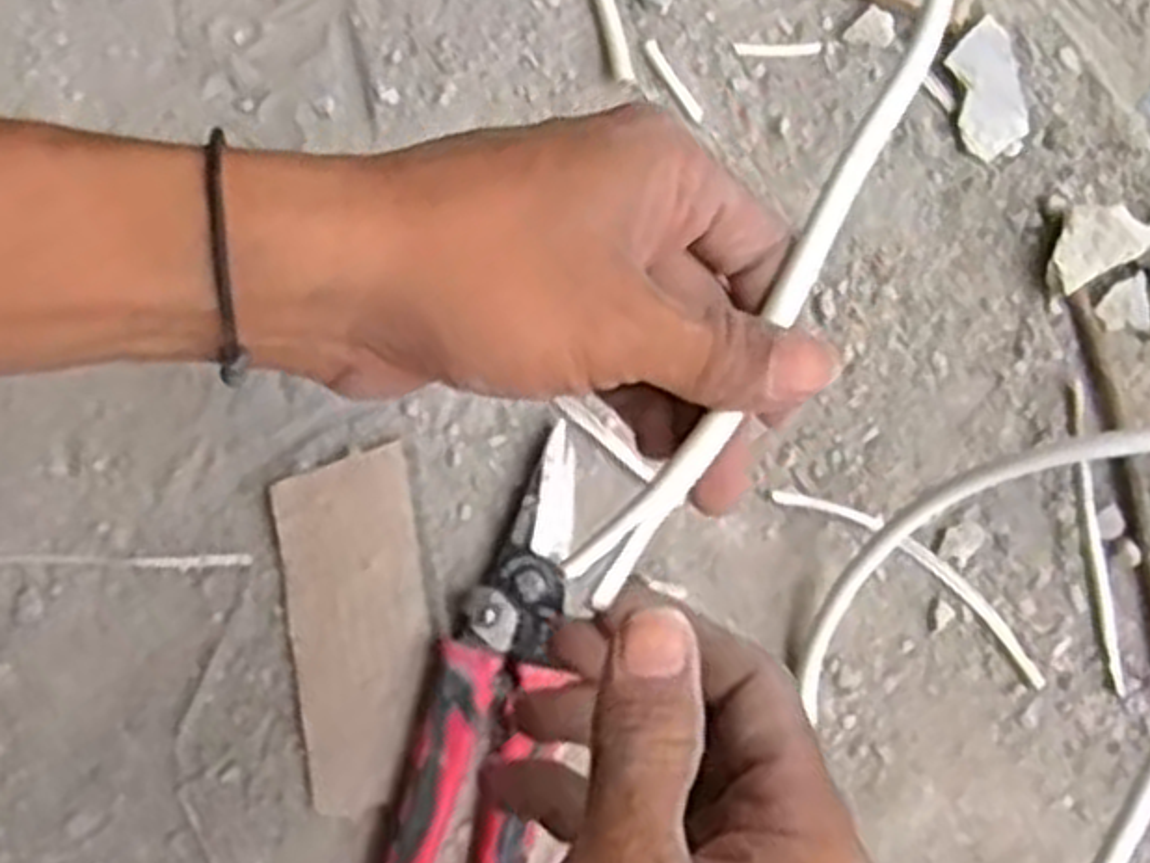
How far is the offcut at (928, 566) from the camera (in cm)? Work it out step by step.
Edges: (775, 489), (1045, 685)
Actual span ≈ 13.9 cm
Span in pixels = √((1045 - 775)² + (685 - 489)²) = 334 px
Focal length ≈ 1310 px
Distance from the camera = focal length × actual span / span in pixels = 1310 × 13.9 / 334 = 54.5 cm
